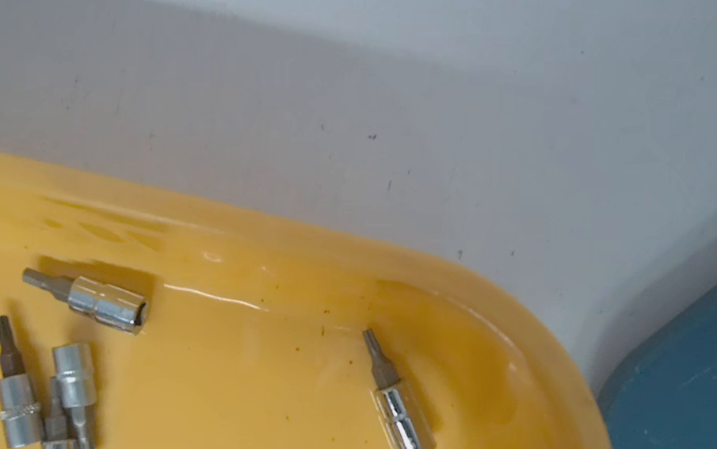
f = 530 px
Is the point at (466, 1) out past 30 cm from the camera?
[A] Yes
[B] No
B
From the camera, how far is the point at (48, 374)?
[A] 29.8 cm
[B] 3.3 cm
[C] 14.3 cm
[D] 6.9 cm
C
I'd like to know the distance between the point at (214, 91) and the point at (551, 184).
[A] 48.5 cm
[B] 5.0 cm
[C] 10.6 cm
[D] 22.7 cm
C
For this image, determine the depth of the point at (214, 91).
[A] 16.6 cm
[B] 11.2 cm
A
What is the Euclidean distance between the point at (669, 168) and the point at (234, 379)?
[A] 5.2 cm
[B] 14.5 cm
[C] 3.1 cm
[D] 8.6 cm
B
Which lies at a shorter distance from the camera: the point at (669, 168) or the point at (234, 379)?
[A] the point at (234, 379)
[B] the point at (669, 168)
A
